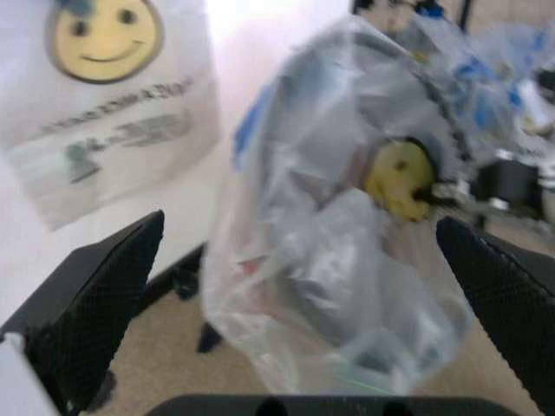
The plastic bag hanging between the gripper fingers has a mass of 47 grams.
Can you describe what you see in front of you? A translucent plastic bag hangs open between my two black gripper fingers, next to a white surface with another plastic bag lying on it. Both bags have a yellow smiley face printed on them. The background is blurry, with a tan floor below and some black and blue items at the upper right.
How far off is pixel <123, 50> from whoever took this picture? about 368 mm
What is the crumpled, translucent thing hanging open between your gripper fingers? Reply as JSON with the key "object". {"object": "plastic bag"}
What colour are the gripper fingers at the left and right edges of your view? The gripper fingers are black.
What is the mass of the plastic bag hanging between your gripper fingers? The hanging plastic bag has a mass of 47 grams.
